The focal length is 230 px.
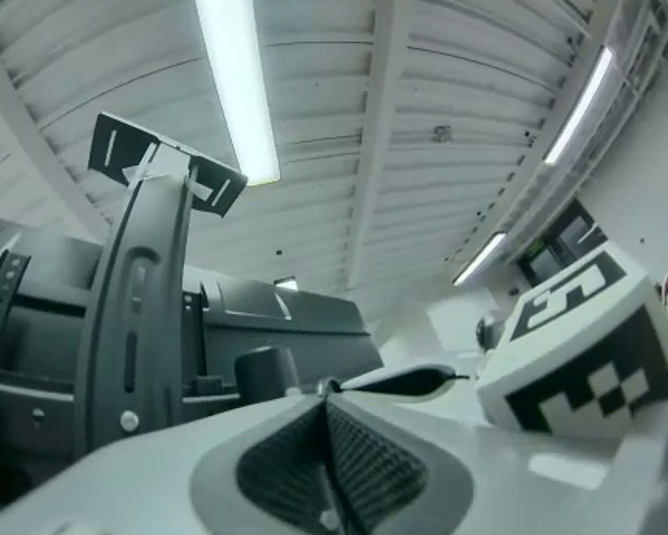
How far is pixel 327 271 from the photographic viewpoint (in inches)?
106.64

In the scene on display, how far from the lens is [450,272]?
12.113 feet

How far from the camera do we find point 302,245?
7.197 ft

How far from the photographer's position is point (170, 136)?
1068mm

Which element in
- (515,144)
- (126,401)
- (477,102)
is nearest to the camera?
(126,401)

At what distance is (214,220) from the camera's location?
165.6 centimetres

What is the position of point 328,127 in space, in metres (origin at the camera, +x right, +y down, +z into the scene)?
(-0.025, -0.886, 1.362)

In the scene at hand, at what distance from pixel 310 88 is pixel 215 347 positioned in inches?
55.05

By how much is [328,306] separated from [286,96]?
4.013ft

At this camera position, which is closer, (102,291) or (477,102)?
(102,291)

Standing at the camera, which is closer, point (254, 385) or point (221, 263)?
point (254, 385)

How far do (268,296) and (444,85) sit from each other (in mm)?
1762

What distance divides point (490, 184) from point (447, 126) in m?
1.154

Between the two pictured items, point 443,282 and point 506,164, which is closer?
point 506,164

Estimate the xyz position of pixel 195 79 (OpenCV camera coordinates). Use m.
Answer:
(-0.673, -0.960, 0.884)

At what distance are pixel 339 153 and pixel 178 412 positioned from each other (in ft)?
5.509

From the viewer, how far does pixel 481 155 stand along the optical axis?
189.1 cm

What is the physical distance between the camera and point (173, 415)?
121 millimetres

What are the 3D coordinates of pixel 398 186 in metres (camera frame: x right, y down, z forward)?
(0.556, -0.701, 1.948)

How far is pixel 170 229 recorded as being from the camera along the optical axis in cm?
20.3

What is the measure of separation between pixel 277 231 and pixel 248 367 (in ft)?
6.166

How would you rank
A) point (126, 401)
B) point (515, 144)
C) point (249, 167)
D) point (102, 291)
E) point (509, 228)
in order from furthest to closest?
1. point (509, 228)
2. point (515, 144)
3. point (249, 167)
4. point (102, 291)
5. point (126, 401)

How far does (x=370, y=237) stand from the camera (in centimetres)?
243.3
